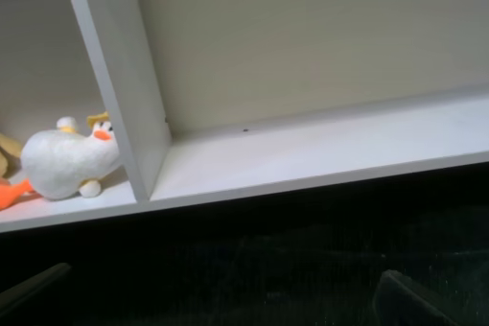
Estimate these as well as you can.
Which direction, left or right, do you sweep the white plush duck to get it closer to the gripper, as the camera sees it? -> Right.
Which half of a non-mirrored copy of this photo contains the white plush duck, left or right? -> Left.
